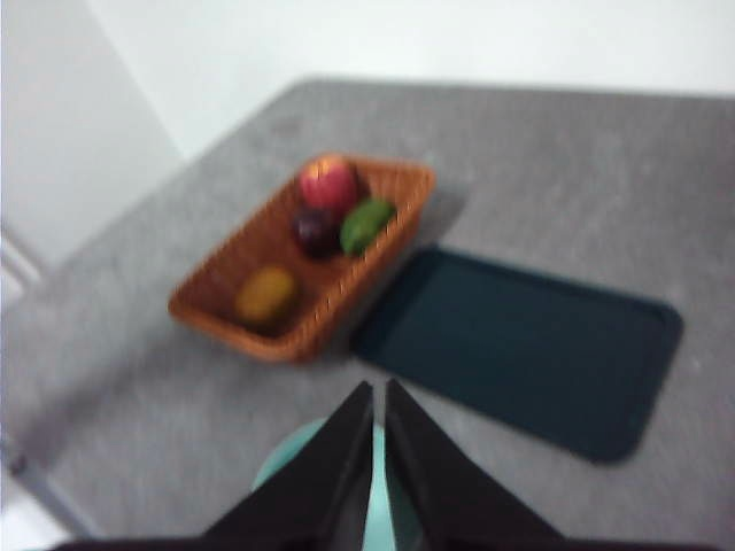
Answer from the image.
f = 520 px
**Question:** Which one is less deep in the scene, the spot at pixel [97, 36] or the brown woven basket at [306, 328]?
**Answer:** the brown woven basket at [306, 328]

**Question:** How long would a straight line from the brown woven basket at [306, 328] to the spot at pixel [97, 36] be?
**Answer:** 1148 millimeters

**Question:** Could you estimate how far the spot at pixel [539, 392] is from the camera?
**Answer:** 430 millimeters

**Question:** So is the small orange-brown fruit at [267, 294] further from the camera than 270 millimeters, would you say? Return a boolean.
**Answer:** true

**Question:** Tell me how far into the scene the flat dark tray at [521, 350] sits, measured from the camera.
**Answer:** 460 millimeters

**Question:** What's the additional depth of the spot at pixel [286, 442] compared with the spot at pixel [494, 522]?
**Answer:** 396 millimeters

**Question:** Give me the range from the camera to the spot at pixel [9, 222].
**Answer:** 1220 millimeters

**Question:** Let me know the depth of the spot at pixel [655, 62].
**Answer:** 661 millimeters

